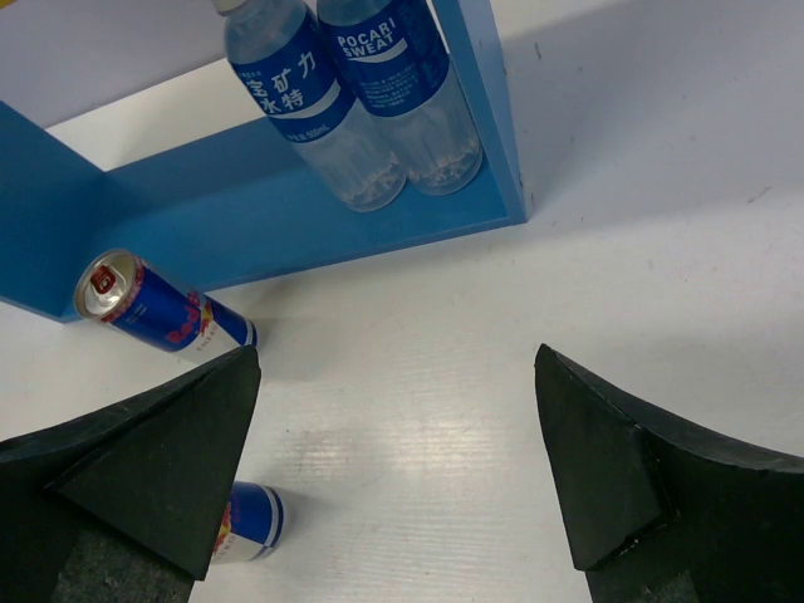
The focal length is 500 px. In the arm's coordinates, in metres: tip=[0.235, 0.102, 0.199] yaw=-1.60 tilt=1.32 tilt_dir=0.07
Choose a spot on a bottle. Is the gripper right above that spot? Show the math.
Bottle: at (278, 55)
Going straight down, the gripper lands at: (521, 446)
Offset right in the picture ≈ -0.092 m
Offset up in the picture ≈ 0.205 m
Picture right, in the arm's axes = (cos(yaw), sin(yaw)) = (cos(-1.60), sin(-1.60)) = (-0.029, -1.000)
Picture up, in the arm's axes = (-sin(yaw), cos(yaw)) = (1.000, -0.029)
Move = offset right × picture right + offset up × picture up = -0.092 × (-0.029, -1.000) + 0.205 × (1.000, -0.029) = (0.208, 0.086) m
New position = tip + move = (0.235, 0.102) + (0.208, 0.086) = (0.443, 0.188) m
Length of the move = √(0.208² + 0.086²) = 0.225 m
Lined up (within 0.02 m)? 0.225 ≥ 0.02, so no
